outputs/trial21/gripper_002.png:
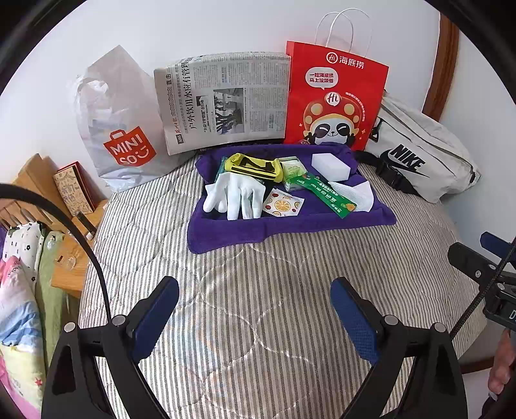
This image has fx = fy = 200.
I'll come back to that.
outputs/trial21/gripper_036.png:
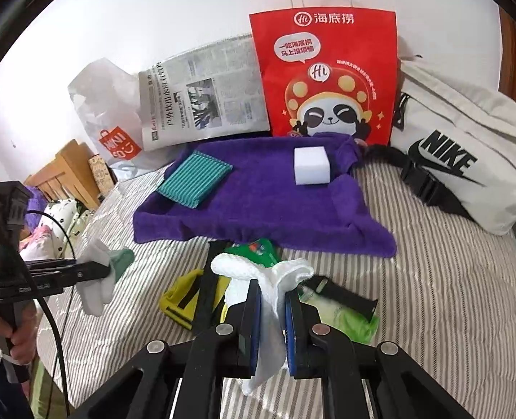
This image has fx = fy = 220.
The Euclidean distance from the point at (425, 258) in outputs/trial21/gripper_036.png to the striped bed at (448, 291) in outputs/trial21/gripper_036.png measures five centimetres.
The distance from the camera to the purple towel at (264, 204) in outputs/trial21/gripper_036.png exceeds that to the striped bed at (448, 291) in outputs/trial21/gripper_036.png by fifteen centimetres.
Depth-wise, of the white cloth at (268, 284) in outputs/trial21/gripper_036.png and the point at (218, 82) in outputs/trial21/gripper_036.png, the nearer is the white cloth at (268, 284) in outputs/trial21/gripper_036.png.
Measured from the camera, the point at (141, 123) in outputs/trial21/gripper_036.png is forty centimetres away.
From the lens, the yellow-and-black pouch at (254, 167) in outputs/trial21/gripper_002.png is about thirty-five centimetres away.
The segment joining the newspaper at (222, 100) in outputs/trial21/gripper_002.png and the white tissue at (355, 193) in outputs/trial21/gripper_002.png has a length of thirty-two centimetres.
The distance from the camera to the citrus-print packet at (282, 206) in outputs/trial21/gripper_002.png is thirty-five centimetres.
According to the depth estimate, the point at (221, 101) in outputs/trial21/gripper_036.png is thirty-nine centimetres from the camera.
